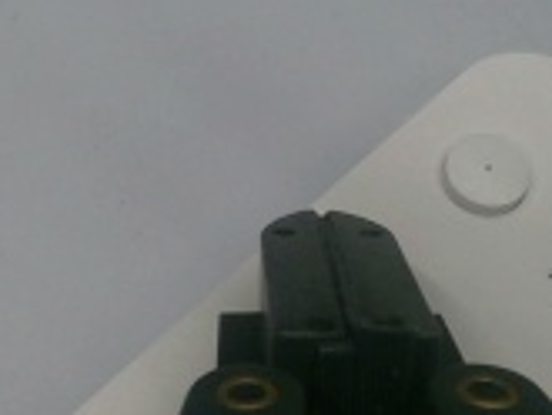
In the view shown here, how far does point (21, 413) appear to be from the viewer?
13.1 cm

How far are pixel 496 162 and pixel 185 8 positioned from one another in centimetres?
9.1

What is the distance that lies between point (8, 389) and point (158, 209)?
4.7cm

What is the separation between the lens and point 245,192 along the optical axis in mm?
156

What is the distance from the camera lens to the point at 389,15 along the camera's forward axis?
0.596 ft

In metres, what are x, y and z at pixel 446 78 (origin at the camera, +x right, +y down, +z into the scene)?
(0.040, -0.030, 0.173)

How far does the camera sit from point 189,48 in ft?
0.570

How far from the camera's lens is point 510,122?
12.9 cm

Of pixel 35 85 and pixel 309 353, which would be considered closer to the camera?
pixel 309 353

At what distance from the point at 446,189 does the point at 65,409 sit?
79mm

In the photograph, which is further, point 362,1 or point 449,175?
point 362,1

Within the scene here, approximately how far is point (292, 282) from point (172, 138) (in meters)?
0.087

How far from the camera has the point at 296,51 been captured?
0.572 feet

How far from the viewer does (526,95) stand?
13.2cm

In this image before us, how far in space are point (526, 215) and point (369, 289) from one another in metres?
0.052

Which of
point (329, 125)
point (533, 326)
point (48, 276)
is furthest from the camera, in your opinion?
point (329, 125)

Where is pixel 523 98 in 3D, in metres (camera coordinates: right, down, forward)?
(0.044, -0.019, 0.131)

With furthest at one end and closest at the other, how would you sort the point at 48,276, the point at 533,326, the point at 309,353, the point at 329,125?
the point at 329,125 → the point at 48,276 → the point at 533,326 → the point at 309,353

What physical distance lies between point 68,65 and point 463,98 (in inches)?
3.60

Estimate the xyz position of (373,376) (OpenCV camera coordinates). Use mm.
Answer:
(10, 17, 72)

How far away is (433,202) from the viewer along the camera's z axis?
121 mm

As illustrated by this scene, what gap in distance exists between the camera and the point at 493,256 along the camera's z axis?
11.7 centimetres

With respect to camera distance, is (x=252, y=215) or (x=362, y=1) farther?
(x=362, y=1)
